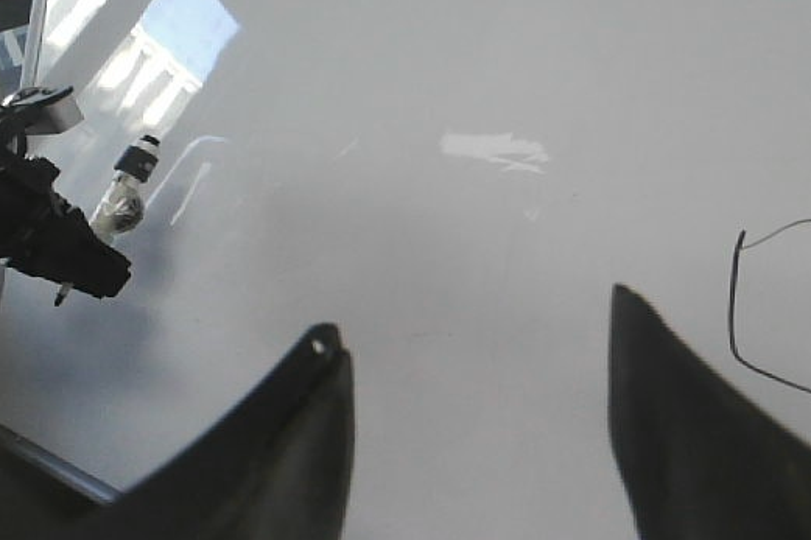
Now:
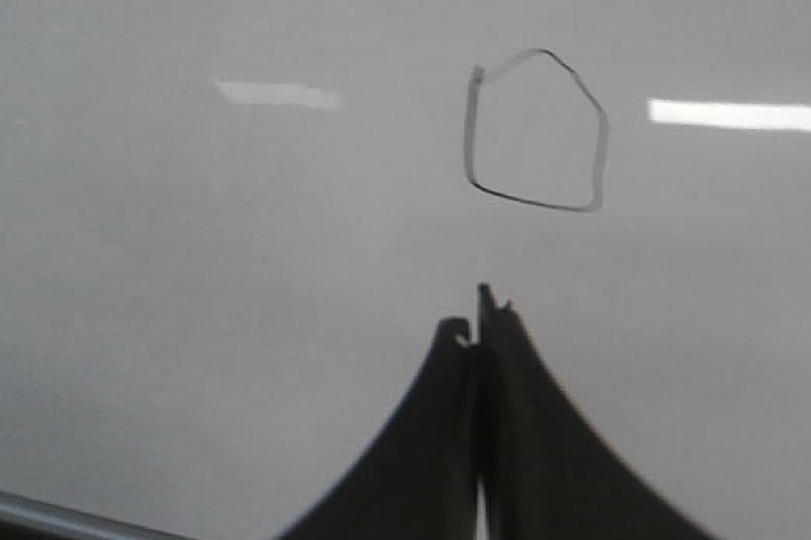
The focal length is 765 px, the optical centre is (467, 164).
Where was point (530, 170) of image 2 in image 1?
[801, 351]
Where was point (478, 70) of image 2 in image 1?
[741, 233]
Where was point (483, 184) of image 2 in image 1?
[747, 360]
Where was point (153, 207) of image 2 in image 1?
[413, 337]
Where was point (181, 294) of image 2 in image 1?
[434, 425]
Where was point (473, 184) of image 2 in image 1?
[738, 358]
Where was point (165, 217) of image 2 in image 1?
[423, 347]
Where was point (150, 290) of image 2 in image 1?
[406, 415]
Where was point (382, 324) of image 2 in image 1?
hidden
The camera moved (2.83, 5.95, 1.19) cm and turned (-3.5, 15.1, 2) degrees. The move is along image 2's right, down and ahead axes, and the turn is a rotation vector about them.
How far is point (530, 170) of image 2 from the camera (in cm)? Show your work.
Same point in image 1: (801, 351)
Lens distortion: small
Without the rotation = (801, 351) rotated by (3.5, -15.1, -2) degrees = (583, 283)
Parallax in y = 283 − 170 = 113 px
Pixels from centre = 283 − 164 = 119 px
Depth = (focal length × move down − pixels from centre × move ahead) ÷ parallax = (765 × 5.95 − 119 × 1.19) ÷ 113 = (4551.75 − 141.61) ÷ 113 = 4410.14 ÷ 113 = 39.0 cm
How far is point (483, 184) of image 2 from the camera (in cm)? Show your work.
Same point in image 1: (747, 360)
Lens distortion: small
Without the rotation = (747, 360) rotated by (3.5, -15.1, -2) degrees = (537, 295)
Parallax in y = 295 − 184 = 111 px
Pixels from centre = 295 − 164 = 131 px
Depth = (focal length × move down − pixels from centre × move ahead) ÷ parallax = (765 × 5.95 − 131 × 1.19) ÷ 111 = (4551.75 − 155.89) ÷ 111 = 4395.86 ÷ 111 = 39.6 cm
